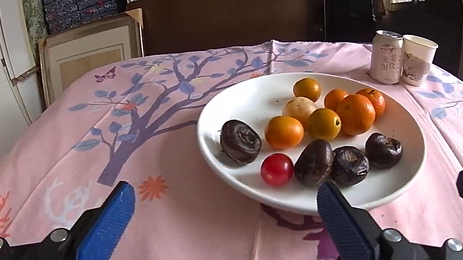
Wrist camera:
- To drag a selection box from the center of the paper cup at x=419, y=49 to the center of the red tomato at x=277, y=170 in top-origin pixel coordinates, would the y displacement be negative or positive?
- positive
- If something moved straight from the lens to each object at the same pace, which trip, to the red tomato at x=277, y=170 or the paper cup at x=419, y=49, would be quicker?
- the red tomato
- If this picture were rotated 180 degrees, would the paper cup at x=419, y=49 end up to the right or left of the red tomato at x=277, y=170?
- left
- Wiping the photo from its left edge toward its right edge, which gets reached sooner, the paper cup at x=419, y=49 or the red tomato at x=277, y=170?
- the red tomato
